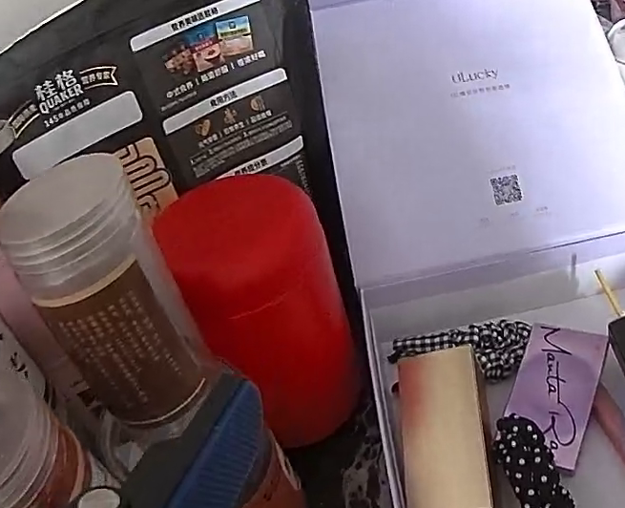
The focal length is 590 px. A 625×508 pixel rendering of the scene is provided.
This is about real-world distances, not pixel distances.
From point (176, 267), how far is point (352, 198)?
148 mm

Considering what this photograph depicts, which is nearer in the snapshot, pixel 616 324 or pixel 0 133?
pixel 0 133

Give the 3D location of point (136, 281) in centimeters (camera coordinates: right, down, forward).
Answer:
(-6.7, 1.0, 21.4)

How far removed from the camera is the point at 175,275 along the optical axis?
285 mm

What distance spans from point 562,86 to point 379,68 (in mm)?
135

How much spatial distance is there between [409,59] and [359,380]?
0.230 metres

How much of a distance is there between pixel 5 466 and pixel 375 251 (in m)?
0.274

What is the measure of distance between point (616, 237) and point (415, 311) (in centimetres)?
14.9

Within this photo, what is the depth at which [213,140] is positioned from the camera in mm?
366

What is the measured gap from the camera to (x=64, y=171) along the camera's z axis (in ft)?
0.720

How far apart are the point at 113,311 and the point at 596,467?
27.0 cm

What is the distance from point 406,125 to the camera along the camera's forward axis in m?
0.397

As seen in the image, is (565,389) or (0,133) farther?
(565,389)

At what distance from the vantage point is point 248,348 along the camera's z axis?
0.967 ft

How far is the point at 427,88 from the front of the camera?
401 mm

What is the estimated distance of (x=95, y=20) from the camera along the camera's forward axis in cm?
31.3

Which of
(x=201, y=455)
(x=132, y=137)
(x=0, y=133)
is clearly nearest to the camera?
(x=201, y=455)

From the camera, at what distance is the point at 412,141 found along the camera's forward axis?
0.394 meters

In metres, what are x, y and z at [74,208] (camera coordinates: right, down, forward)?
(-0.085, -0.015, 0.195)

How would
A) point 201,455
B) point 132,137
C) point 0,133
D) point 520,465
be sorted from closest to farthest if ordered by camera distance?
1. point 201,455
2. point 0,133
3. point 520,465
4. point 132,137

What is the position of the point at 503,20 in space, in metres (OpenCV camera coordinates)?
(0.140, -0.178, 0.403)

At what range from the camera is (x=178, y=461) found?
0.300 feet

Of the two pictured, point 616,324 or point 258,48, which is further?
point 258,48
